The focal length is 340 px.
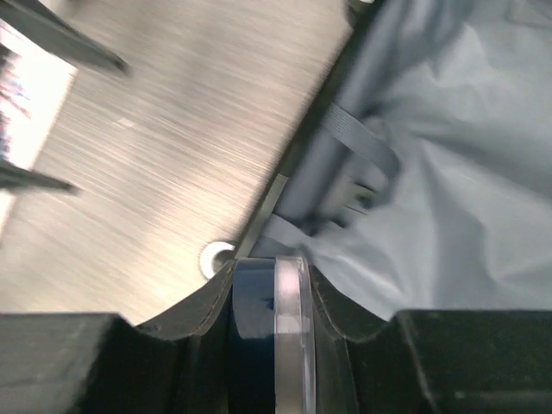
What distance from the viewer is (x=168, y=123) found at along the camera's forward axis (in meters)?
0.432

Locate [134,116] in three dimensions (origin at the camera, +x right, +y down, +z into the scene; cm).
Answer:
(-19.0, -11.9, 44.5)

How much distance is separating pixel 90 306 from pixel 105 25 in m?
0.395

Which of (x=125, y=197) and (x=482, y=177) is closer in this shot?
(x=482, y=177)

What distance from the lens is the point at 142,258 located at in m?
0.461

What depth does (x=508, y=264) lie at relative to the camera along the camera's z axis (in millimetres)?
317

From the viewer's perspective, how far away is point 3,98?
50.2cm

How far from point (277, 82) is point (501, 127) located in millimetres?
234

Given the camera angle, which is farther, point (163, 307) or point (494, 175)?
point (163, 307)

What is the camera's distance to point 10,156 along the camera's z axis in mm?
510

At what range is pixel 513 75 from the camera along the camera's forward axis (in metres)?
0.309

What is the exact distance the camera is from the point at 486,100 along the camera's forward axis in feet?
1.054

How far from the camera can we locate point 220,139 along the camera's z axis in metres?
0.413

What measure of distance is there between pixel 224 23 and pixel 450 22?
0.245 m

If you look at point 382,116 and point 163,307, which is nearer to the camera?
point 382,116

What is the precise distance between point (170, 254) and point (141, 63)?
25.3 cm

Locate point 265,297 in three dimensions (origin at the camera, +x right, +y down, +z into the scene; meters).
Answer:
(-0.004, 0.030, 0.110)

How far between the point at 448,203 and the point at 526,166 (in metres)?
0.073

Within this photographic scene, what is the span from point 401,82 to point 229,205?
0.766ft

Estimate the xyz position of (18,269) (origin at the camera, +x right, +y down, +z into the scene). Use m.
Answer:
(-0.409, 0.099, 0.529)

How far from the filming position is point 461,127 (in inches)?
12.59
